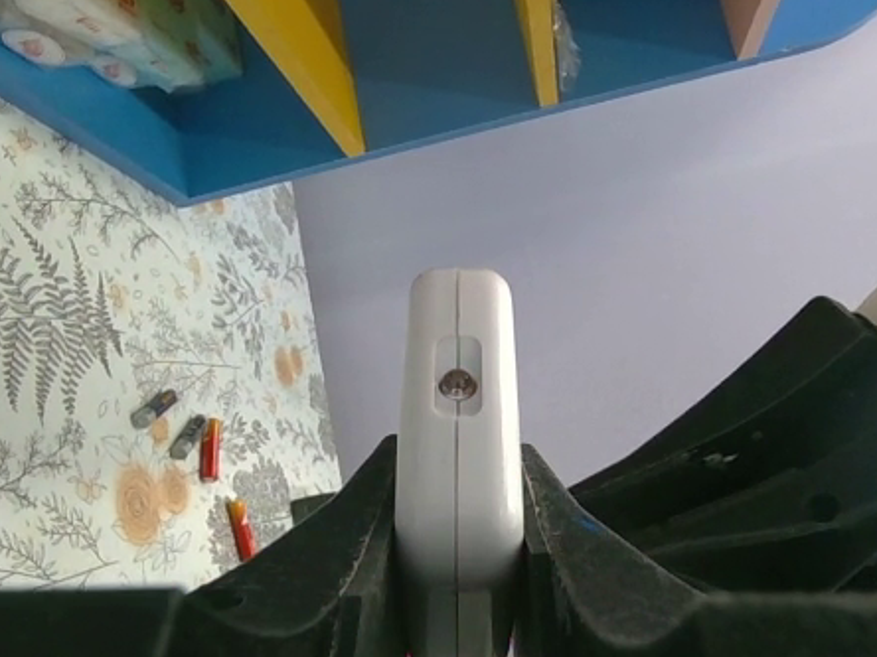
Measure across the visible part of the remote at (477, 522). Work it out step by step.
Real size ~ 1.6 cm
Edges: (396, 522), (524, 522)
Size in the image = 524 - 396 = 128 px
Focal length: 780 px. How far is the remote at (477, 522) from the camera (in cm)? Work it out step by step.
Depth = focal length * real size / size in the image = 780 * 1.6 / 128 = 9.8 cm
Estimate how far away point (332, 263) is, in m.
0.872
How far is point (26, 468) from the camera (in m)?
0.343
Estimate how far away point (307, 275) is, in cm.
87.4
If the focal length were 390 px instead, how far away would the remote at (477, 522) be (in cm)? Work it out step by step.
Depth = focal length * real size / size in the image = 390 * 1.6 / 128 = 4.9 cm
